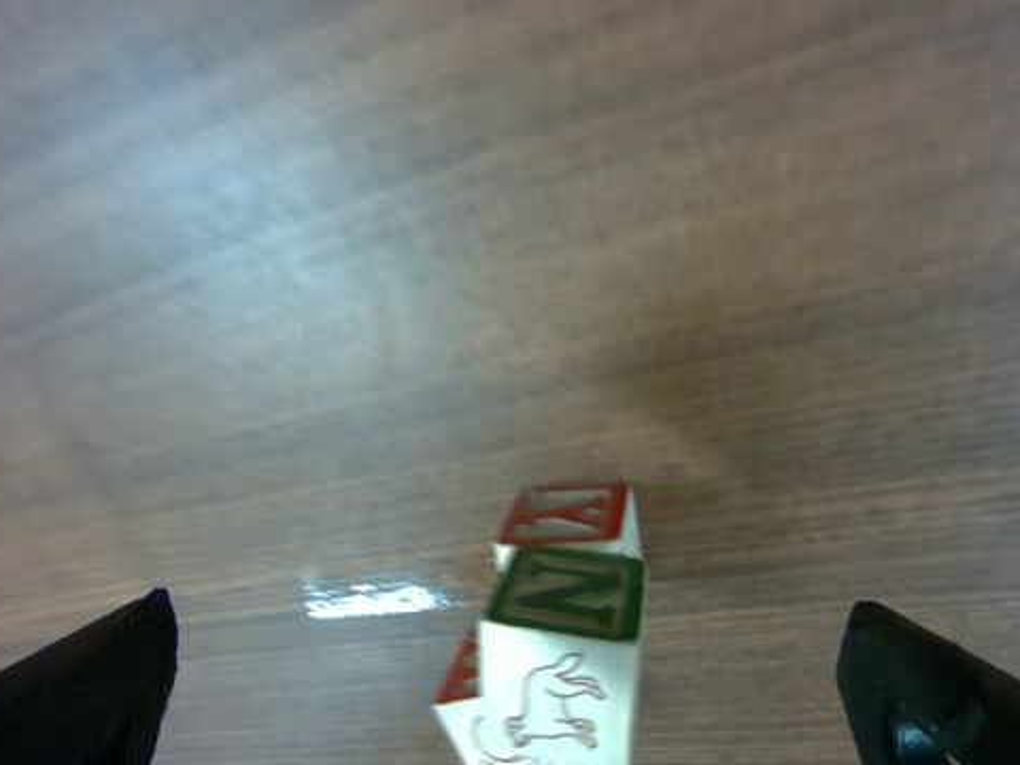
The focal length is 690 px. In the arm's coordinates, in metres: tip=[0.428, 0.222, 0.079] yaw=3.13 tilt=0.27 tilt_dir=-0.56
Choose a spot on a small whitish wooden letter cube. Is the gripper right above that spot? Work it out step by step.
Small whitish wooden letter cube: at (564, 615)
Spot straight below the gripper: (588, 418)
Offset right in the picture ≈ 0.003 m
Offset up in the picture ≈ -0.022 m
Picture right, in the arm's axes = (cos(yaw), sin(yaw)) = (cos(3.13), sin(3.13)) = (-1.000, 0.012)
Picture up, in the arm's axes = (-sin(yaw), cos(yaw)) = (-0.012, -1.000)
Move = offset right × picture right + offset up × picture up = 0.003 × (-1.000, 0.012) + (-0.022) × (-0.012, -1.000) = (-0.003, 0.022) m
New position = tip + move = (0.428, 0.222) + (-0.003, 0.022) = (0.425, 0.244) m
Length of the move = √((-0.003)² + 0.022²) = 0.022 m
Lined up (within 0.02 m)? 0.022 ≥ 0.02, so no
